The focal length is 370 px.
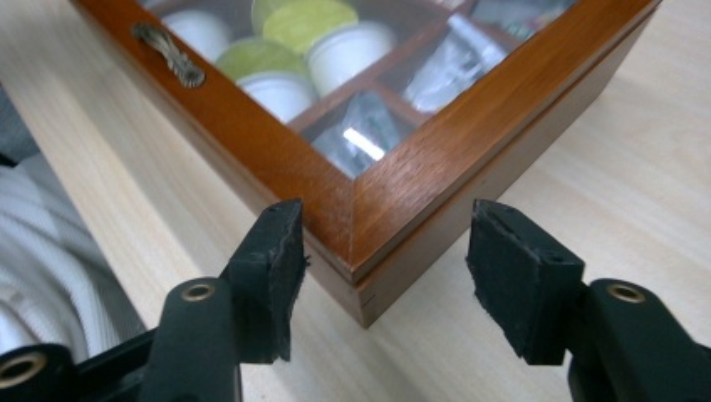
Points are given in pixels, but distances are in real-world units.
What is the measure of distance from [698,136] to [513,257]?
7.71 inches

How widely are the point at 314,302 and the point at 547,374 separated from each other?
0.096m

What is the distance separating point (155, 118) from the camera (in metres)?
0.226

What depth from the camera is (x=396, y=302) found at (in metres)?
0.156

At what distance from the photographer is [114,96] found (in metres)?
0.239

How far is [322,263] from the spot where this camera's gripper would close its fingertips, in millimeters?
26

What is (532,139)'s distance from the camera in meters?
0.149

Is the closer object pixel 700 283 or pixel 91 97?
pixel 700 283

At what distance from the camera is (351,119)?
0.473 ft

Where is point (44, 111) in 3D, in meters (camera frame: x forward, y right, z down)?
(0.236, -0.202, -0.058)

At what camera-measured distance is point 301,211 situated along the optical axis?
0.334ft

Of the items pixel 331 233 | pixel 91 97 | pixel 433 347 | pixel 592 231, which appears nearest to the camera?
pixel 331 233

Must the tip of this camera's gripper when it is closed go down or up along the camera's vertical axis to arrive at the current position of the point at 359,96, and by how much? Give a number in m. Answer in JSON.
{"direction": "up", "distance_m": 0.050}

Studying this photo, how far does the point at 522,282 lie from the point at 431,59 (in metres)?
0.124

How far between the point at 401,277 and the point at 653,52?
0.228 meters

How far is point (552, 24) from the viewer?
0.491ft

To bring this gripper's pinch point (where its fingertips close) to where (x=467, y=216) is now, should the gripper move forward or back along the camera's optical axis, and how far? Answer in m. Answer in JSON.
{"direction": "forward", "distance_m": 0.033}

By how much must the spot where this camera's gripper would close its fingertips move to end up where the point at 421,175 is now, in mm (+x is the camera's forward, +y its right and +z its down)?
(1, 12, -14)

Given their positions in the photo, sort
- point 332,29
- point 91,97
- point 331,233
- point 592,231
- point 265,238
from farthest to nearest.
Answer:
point 91,97 > point 332,29 > point 592,231 > point 331,233 > point 265,238

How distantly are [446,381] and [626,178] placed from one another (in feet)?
0.444

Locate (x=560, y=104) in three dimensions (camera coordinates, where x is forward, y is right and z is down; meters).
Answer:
(0.148, 0.084, -0.039)

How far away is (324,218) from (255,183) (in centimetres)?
2.9

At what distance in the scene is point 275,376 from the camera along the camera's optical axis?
14.3 centimetres

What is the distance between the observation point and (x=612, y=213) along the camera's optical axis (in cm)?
17.1

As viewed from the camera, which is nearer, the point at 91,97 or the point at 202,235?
the point at 202,235

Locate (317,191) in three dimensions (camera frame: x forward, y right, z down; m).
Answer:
(0.113, -0.011, -0.003)

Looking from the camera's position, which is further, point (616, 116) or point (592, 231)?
point (616, 116)
